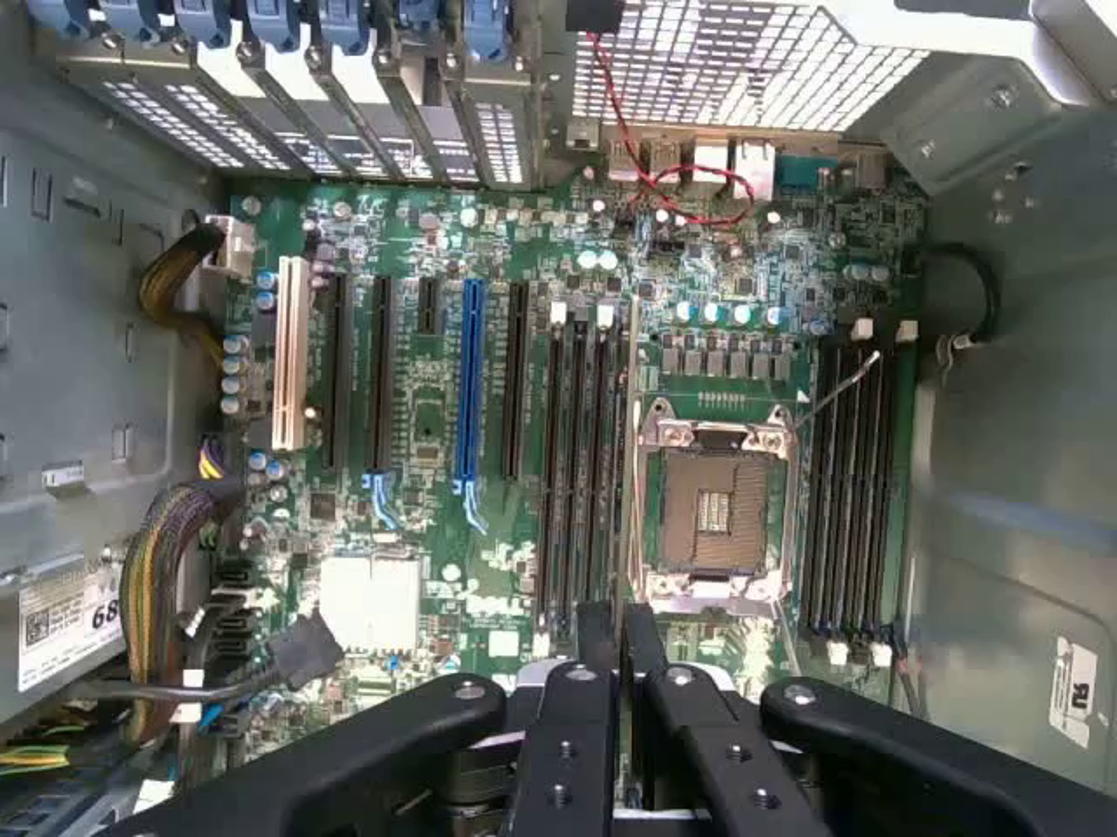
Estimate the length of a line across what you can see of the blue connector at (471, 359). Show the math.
Real size ≈ 9.2 cm
Endpoints: (466, 484), (475, 280)
Size in the image = √((475 − 466)² + (484 − 280)²) = 204 px
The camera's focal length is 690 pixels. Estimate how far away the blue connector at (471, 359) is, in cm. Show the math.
Depth = focal length × real size / size in the image = 690 × 9.2 / 204 = 31.1 cm
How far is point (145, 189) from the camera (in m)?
0.262
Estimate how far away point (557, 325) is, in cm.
30.8
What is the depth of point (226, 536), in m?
0.298
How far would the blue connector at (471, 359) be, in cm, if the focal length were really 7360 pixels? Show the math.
Depth = focal length × real size / size in the image = 7360 × 9.2 / 204 = 331.9 cm
